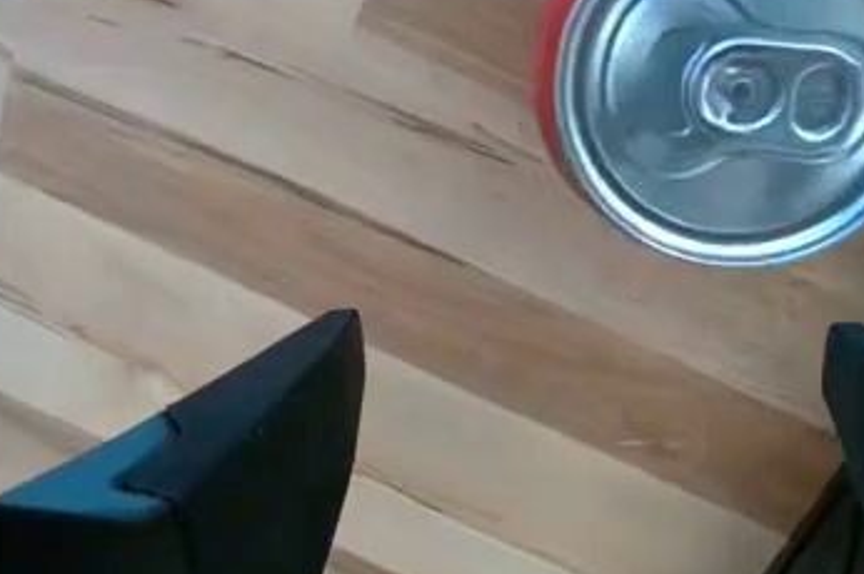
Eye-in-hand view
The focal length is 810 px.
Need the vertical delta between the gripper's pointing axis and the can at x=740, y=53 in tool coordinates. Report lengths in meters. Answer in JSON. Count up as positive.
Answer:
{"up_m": 0.036}
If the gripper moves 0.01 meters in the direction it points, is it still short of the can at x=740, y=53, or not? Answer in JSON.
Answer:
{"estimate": true}
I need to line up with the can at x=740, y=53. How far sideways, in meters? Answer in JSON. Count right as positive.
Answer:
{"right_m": 0.019}
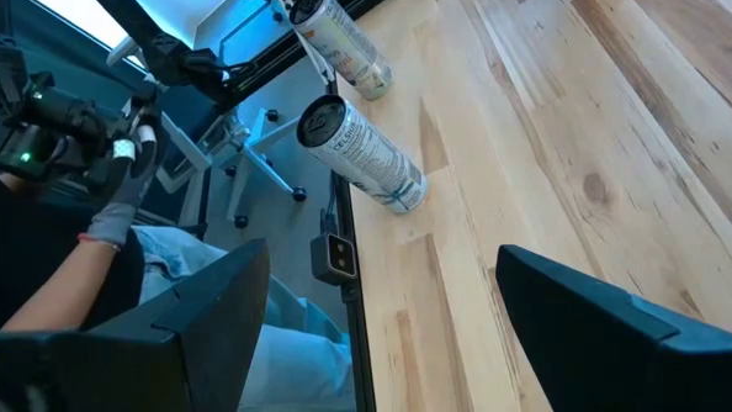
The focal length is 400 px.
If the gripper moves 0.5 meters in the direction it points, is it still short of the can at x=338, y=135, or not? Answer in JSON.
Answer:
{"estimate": false}
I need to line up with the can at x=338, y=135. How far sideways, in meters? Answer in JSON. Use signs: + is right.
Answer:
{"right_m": -0.025}
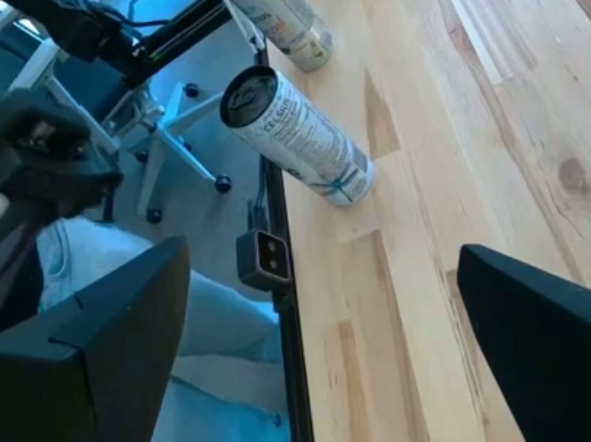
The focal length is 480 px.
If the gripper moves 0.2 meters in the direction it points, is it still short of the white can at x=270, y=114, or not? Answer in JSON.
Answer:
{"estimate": true}
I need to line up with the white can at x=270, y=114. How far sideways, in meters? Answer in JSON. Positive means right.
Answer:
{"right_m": -0.025}
